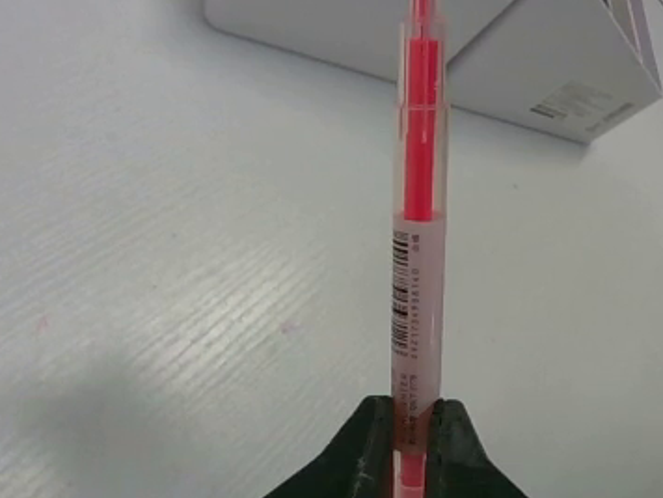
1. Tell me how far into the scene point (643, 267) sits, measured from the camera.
20.1 inches
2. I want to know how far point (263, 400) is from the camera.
13.7 inches
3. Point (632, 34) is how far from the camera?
17.7 inches
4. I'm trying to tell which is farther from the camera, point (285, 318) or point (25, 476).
point (285, 318)
